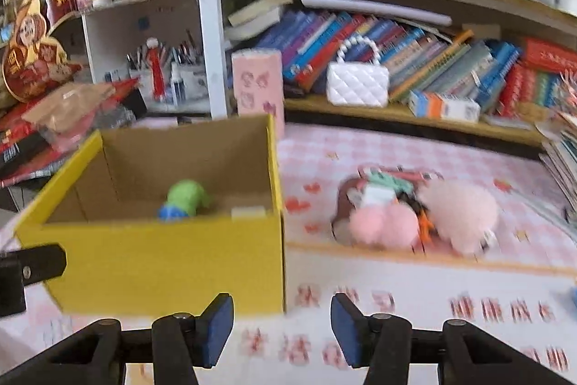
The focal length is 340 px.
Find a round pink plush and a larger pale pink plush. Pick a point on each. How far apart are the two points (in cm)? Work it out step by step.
Round pink plush: pixel (392, 224), depth ≈ 35.5 cm
Larger pale pink plush: pixel (464, 212), depth ≈ 34.4 cm
Gap across the image ≈ 8.6 cm
Depth gap = 35.5 − 34.4 = 1.1 cm
Total distance = √(gap across the image² + depth gap²) = √(8.6² + 1.1²) = 8.7 cm
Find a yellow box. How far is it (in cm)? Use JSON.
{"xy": [130, 262], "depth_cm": 26.3}
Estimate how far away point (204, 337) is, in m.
0.09
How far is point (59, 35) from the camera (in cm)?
72.5
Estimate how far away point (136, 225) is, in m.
0.24
